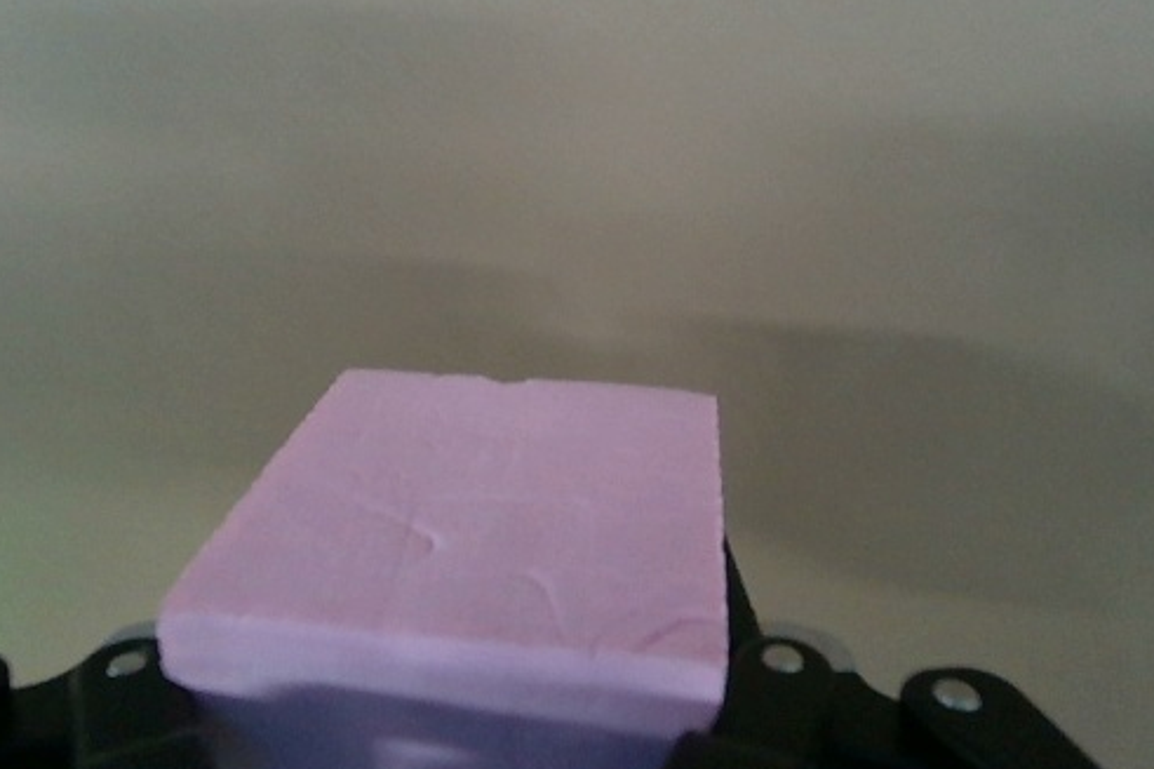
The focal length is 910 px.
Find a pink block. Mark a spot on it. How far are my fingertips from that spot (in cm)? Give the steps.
Where the fingertips would meet: pixel (502, 594), depth ≈ 16.4 cm
Pink block: pixel (461, 593), depth ≈ 11.1 cm
Forward = object depth - fingertip depth = 11.1 - 16.4 = -5.3 cm
Right of the fingertips ≈ -0.2 cm
Down from the fingertips ≈ -2.0 cm
Straight-line distance = √(forward² + right² + down²) = √((-5.3)² + (-0.2)² + (-2.0)²) = 5.7 cm
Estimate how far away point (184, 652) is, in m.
0.106
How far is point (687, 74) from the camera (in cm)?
21.7
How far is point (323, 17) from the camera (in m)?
0.226
